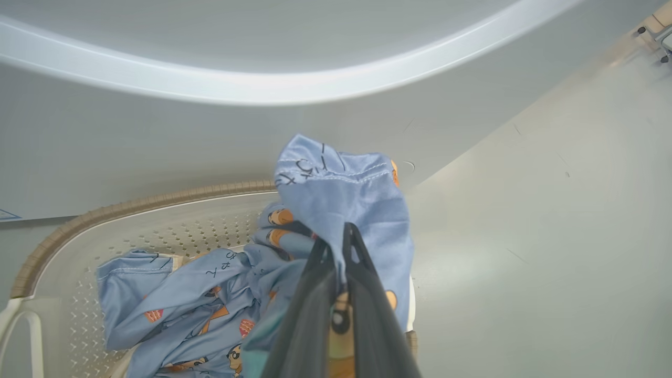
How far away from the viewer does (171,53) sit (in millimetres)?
160
